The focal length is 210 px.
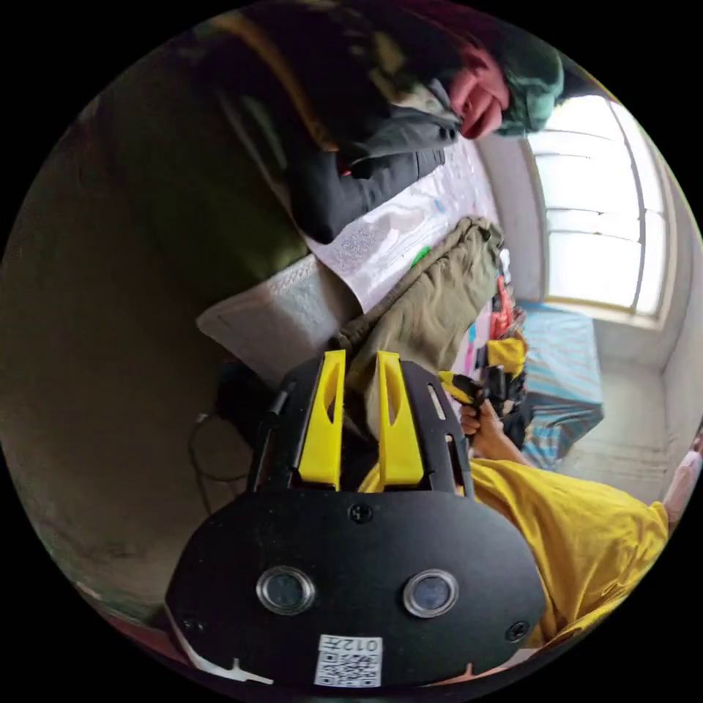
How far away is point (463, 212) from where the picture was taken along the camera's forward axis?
53.9cm

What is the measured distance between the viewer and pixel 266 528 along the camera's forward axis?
0.041 m

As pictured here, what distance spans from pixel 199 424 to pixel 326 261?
844 mm

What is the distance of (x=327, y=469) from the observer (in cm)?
6.4

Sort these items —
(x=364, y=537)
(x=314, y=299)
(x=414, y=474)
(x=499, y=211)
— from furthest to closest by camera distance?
(x=499, y=211)
(x=314, y=299)
(x=414, y=474)
(x=364, y=537)

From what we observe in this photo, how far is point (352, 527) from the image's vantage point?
43mm

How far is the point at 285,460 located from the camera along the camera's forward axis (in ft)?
0.212

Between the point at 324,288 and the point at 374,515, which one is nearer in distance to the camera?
the point at 374,515

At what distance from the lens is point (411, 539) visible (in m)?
0.040

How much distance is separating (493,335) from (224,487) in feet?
5.557

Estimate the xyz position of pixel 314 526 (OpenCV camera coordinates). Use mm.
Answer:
(-11, 44, 43)

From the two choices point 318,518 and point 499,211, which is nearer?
point 318,518

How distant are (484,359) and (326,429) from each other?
127.6cm

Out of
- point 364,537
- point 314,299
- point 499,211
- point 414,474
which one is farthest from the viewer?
point 499,211

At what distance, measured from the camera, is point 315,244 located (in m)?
0.192

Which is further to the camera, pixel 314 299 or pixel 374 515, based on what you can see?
pixel 314 299

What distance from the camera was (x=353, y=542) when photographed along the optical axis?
0.040 meters

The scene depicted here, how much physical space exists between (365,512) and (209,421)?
0.906 m

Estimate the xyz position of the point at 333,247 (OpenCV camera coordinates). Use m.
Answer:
(-0.024, -0.122, 0.205)

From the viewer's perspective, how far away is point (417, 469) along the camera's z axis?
0.064 metres

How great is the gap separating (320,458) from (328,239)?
20.1 centimetres

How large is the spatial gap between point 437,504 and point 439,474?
0.015m

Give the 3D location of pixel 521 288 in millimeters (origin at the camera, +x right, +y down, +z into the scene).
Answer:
(2041, -856, 1949)
